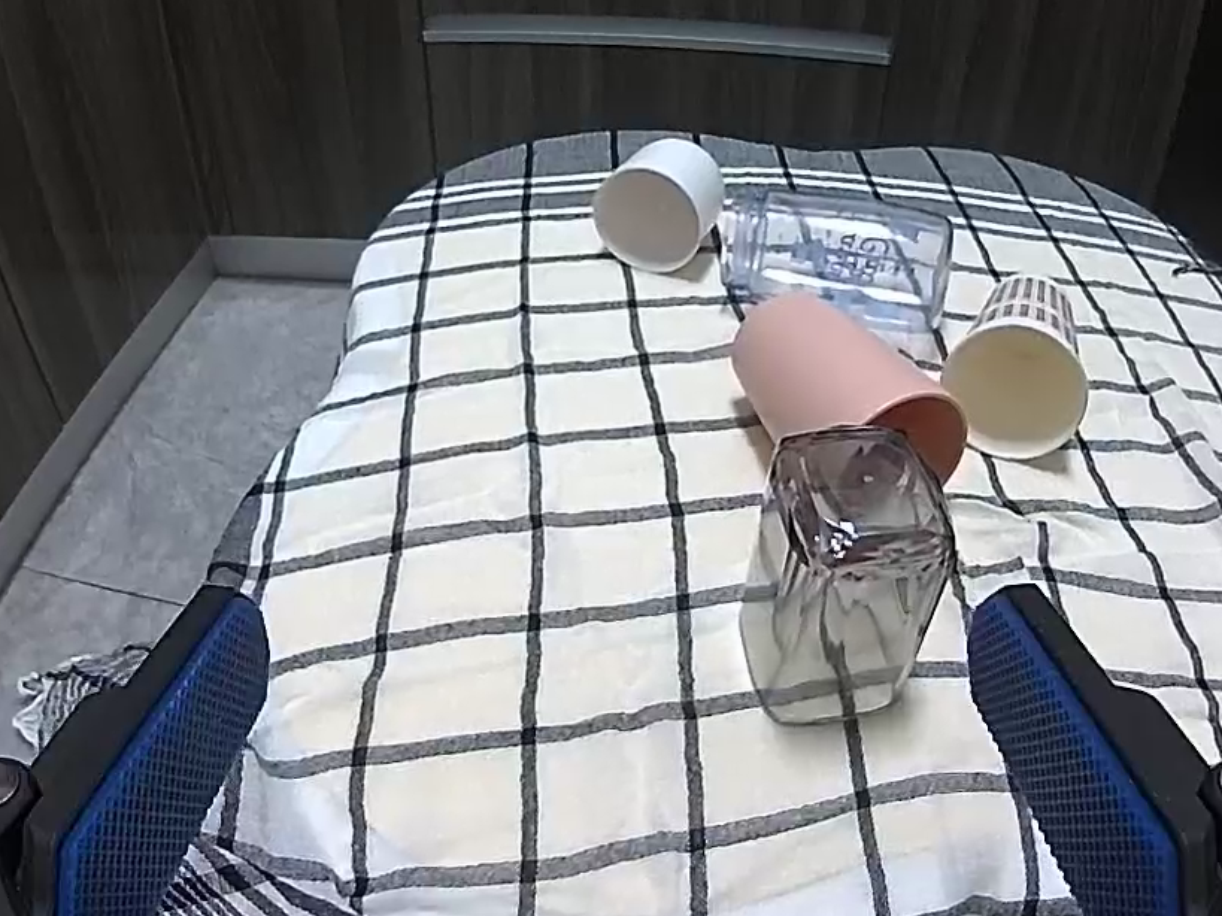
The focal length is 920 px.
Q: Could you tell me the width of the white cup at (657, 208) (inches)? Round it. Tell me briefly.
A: Maybe 3 inches.
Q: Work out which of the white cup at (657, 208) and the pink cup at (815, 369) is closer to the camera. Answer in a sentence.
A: The pink cup is nearer the lens.
